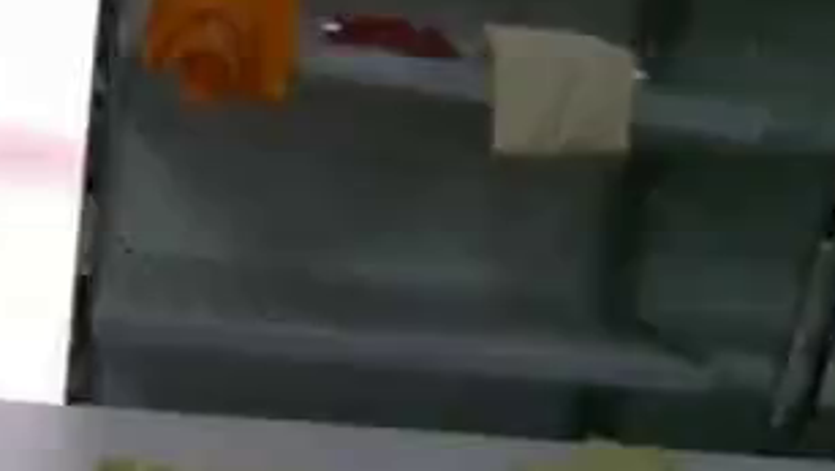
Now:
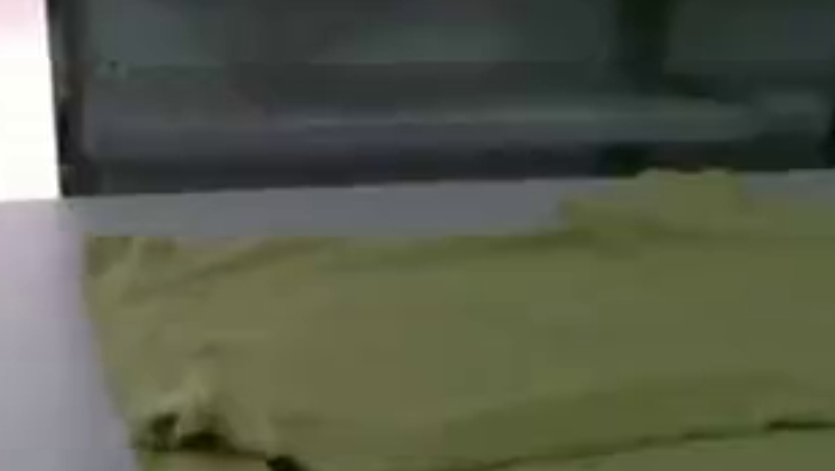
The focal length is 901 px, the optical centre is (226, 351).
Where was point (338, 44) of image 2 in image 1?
[338, 256]
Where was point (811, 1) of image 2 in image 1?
[767, 271]
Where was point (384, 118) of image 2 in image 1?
[373, 335]
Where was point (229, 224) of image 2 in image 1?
[225, 453]
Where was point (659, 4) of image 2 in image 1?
[631, 256]
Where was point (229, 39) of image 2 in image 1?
[239, 239]
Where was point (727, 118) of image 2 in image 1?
[685, 371]
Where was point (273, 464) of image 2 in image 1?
out of view
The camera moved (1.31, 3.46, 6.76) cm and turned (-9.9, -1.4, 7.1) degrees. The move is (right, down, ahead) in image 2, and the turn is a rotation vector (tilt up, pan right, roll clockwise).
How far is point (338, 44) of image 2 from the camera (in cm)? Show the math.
In image 1: (338, 256)
Lens distortion: small
Without the rotation = (338, 256) rotated by (9.9, 1.4, -7.1) degrees = (342, 79)
Parallax in y = 79 - 44 = 35 px
Pixels from centre = 79 - 351 = -272 px
Depth = (focal length * move down - pixels from centre * move ahead) / parallax = (901 * 3.46 - (-272) * 6.76) / 35 = (3117.46 - (-1838.72)) / 35 = 4956.18 / 35 = 141.6 cm
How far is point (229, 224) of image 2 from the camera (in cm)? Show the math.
In image 1: (225, 453)
Lens distortion: small
Without the rotation = (225, 453) rotated by (9.9, 1.4, -7.1) degrees = (250, 295)
Parallax in y = 295 - 224 = 71 px
Pixels from centre = 295 - 351 = -56 px
Depth = (focal length * move down - pixels from centre * move ahead) / parallax = (901 * 3.46 - (-56) * 6.76) / 71 = (3117.46 - (-378.56)) / 71 = 3496.02 / 71 = 49.2 cm
